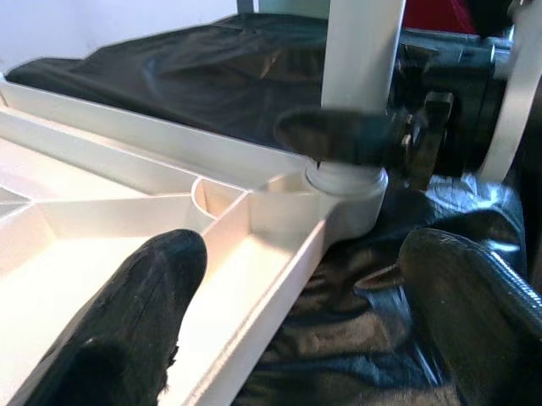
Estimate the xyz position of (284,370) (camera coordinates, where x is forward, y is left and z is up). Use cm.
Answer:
(14.7, -0.5, -7.2)

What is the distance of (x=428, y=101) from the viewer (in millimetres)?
159

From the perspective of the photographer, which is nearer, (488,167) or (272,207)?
(488,167)

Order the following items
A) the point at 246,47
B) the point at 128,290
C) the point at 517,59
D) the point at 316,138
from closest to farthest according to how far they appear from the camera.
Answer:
the point at 128,290
the point at 517,59
the point at 316,138
the point at 246,47

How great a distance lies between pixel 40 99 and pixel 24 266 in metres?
0.230

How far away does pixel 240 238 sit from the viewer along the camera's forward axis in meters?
0.207

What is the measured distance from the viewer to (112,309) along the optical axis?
62 millimetres

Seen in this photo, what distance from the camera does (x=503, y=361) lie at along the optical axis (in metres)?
0.064

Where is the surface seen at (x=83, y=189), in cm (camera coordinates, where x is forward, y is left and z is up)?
(25.6, 14.1, 0.9)

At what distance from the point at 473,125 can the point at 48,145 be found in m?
0.314

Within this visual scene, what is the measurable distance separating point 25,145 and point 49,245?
0.543ft

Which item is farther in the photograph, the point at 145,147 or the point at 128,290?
the point at 145,147

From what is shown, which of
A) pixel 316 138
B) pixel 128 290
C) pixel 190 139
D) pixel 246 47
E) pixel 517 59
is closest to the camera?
pixel 128 290

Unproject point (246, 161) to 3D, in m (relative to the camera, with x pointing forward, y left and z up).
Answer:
(0.253, 0.020, 0.029)

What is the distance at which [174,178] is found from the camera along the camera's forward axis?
23.2 centimetres

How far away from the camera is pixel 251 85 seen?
41.4cm

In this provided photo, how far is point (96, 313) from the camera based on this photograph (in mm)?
61

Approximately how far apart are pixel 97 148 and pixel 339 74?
0.185m

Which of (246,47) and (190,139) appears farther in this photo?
(246,47)

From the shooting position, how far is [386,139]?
0.169 meters

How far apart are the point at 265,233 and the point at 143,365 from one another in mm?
149

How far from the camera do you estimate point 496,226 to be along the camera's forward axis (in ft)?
0.690
